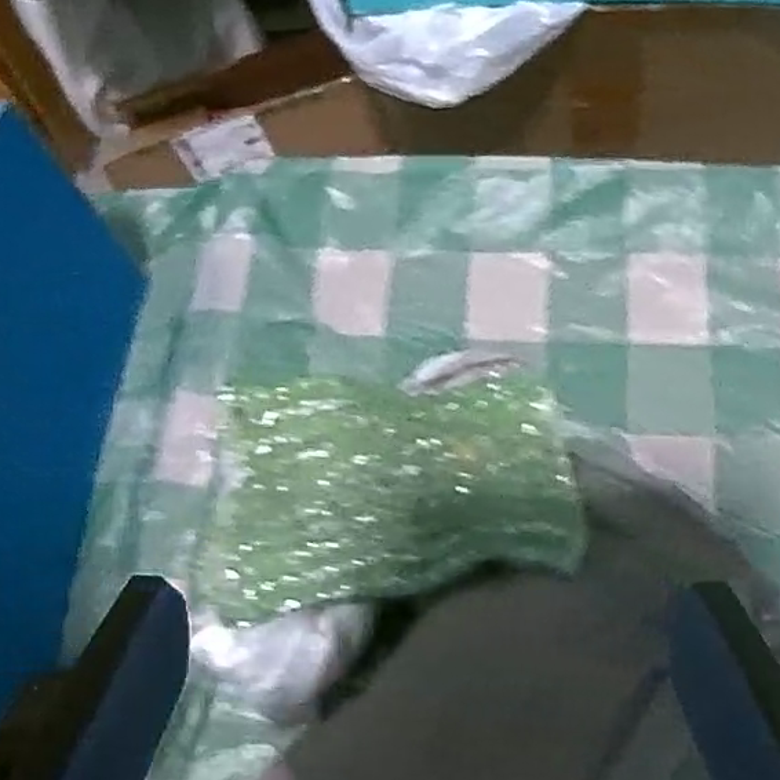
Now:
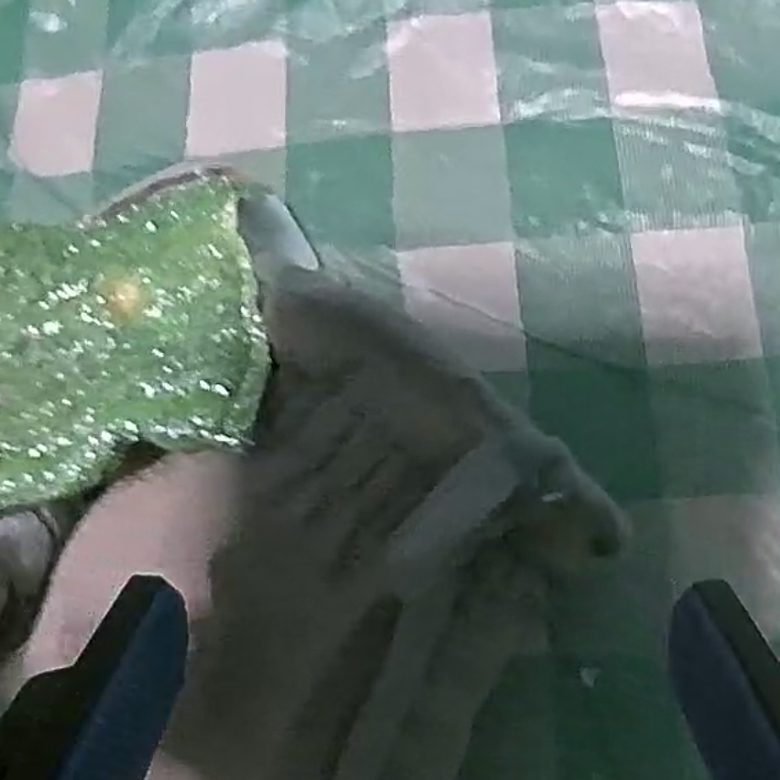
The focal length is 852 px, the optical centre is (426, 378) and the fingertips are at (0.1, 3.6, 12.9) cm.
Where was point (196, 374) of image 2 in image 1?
[538, 520]
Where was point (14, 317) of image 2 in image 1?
[380, 458]
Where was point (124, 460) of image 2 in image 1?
[470, 575]
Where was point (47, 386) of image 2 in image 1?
[413, 514]
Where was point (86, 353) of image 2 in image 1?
[442, 493]
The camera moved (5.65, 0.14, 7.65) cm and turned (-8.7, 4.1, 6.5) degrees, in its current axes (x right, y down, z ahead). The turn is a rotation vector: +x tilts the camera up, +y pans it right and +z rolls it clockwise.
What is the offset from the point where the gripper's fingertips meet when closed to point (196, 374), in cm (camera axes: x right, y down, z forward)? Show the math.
In image 1: (538, 520)
Lens distortion: small
Without the rotation = (538, 520) rotated by (8.7, -4.1, -6.5) degrees = (483, 379)
Parallax in x = 483 - 196 = 287 px
Pixels from centre = 483 - 426 = 57 px
Depth = (focal length * move right - pixels from centre * move ahead) / parallax = (852 * 5.65 - 57 * 7.65) / 287 = (4813.8 - 436.05) / 287 = 4377.75 / 287 = 15.3 cm
Right of the camera = (x - centre x) * depth / focal length = (196 - 426) * 15.3 / 852 = -4.1 cm
Down from the camera = (y - centre y) * depth / focal length = (374 - 378) * 15.3 / 852 = -0.1 cm
Offset = (right, down, depth) - fingertips = (-4.1, -0.1, 15.3) - (0.1, 3.6, 12.9) = (-4.2, -3.7, 2.4) cm
Would the fingertips close on that exact spot? no
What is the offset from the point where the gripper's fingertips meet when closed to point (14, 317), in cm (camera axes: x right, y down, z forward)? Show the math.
In image 1: (380, 458)
Lens distortion: too large to triangulate
Depth by eye ~ 16.6 cm
Right of the camera ~ -8.8 cm
Down from the camera ~ -1.3 cm
Offset = (right, down, depth) - fingertips = (-8.8, -1.3, 16.6) - (0.1, 3.6, 12.9) = (-8.9, -4.9, 3.7) cm
Would the fingertips close on that exact spot? no
